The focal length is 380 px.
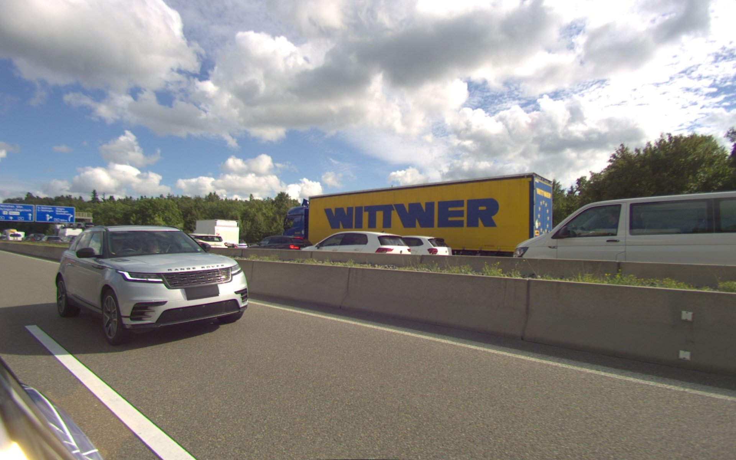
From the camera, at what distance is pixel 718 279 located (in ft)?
16.3

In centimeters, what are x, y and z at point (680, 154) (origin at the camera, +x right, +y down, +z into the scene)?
(2310, -525, 2776)

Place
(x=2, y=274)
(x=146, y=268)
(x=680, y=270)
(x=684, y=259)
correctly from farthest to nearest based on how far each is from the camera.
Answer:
1. (x=2, y=274)
2. (x=146, y=268)
3. (x=684, y=259)
4. (x=680, y=270)

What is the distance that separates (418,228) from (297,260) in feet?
29.9

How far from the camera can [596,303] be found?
4.77 metres

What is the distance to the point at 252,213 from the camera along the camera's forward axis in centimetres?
6396

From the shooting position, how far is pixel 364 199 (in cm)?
2090

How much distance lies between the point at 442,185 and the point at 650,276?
12598 mm

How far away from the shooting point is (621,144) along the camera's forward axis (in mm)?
30581

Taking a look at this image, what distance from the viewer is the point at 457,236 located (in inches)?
674

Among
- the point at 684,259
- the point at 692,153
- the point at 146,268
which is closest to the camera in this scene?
the point at 684,259

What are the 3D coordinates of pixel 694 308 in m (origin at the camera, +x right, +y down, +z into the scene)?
(3.61, 0.84, 4.16)

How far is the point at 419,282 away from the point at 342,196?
51.9ft

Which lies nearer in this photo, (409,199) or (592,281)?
(592,281)

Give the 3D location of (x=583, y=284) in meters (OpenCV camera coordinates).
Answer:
(2.82, 0.69, 4.89)

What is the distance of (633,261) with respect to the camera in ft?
21.8

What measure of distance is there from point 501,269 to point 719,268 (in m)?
2.82

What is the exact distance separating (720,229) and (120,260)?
1007 centimetres

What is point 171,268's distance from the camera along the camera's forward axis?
24.7ft

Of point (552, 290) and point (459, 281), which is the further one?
point (459, 281)

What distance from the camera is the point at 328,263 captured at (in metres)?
8.76

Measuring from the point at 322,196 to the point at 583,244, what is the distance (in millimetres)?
17357

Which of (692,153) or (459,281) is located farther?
(692,153)
